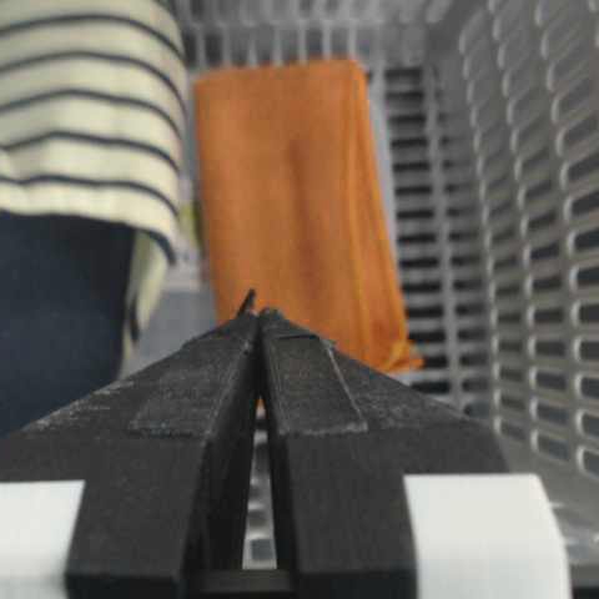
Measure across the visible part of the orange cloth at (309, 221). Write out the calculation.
Real size: about 8.7 cm
Edge pixels: (201, 242), (383, 207)
Apparent size = sqrt((383 - 201)^2 + (242 - 207)^2) = 185 px
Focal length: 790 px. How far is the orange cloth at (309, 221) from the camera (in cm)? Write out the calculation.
Distance = focal length * real size / apparent size = 790 * 8.7 / 185 = 37.2 cm
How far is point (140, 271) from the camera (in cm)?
35.4
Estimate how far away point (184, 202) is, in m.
0.39
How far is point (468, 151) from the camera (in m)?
0.46
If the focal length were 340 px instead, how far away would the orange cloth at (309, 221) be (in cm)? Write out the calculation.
Distance = focal length * real size / apparent size = 340 * 8.7 / 185 = 16.0 cm
